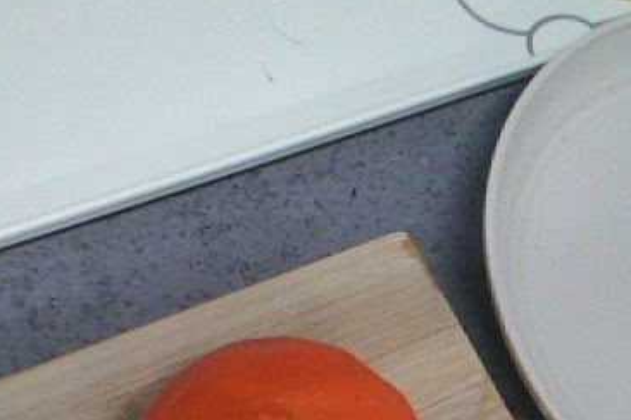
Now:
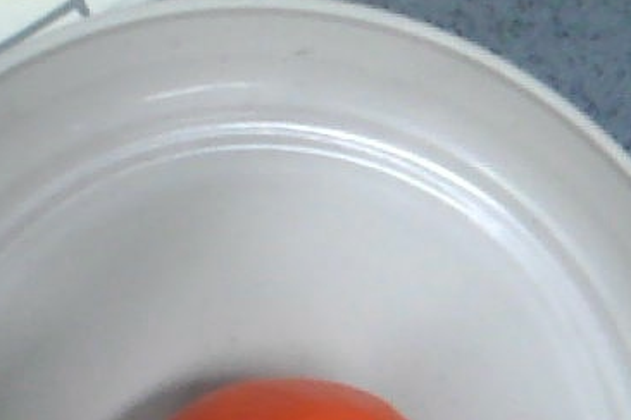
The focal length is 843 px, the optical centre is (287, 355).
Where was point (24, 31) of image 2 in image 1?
[621, 16]
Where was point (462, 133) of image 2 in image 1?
out of view
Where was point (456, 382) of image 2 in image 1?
out of view
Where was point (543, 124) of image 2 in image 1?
out of view
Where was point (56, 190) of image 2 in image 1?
[629, 99]
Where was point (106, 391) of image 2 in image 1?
out of view
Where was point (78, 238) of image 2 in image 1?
out of view
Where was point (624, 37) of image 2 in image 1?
out of view
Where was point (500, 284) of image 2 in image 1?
out of view
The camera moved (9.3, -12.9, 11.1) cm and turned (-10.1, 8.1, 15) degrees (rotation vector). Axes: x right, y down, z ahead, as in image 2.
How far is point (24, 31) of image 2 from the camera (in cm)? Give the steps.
In image 1: (621, 16)
Lens distortion: small
Corrected for the turn = (621, 16) rotated by (10.1, -8.1, -15) degrees = (393, -220)
Disparity in x = 393 - 24 = 369 px
Pixels from centre = 393 - 287 = 106 px
Depth = (focal length * move right - pixels from centre * move ahead) / disparity = (843 * 9.3 - 106 * 11.1) / 369 = (7839.9 - 1176.6) / 369 = 6663.3 / 369 = 18.1 cm
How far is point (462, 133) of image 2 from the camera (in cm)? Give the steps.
In image 1: out of view, so can't triangulate
Depth ≈ 18.6 cm
